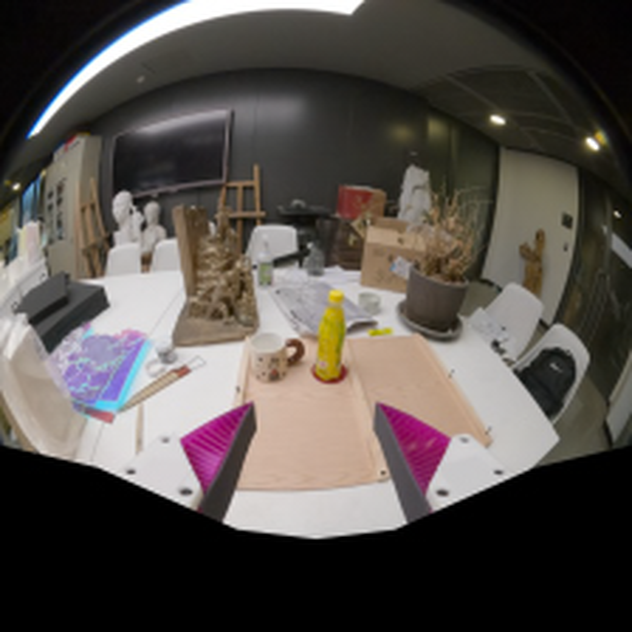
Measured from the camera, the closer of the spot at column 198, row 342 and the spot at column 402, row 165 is the spot at column 198, row 342.
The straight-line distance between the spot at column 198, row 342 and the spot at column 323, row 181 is 233 cm.
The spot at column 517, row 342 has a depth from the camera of 118 cm.
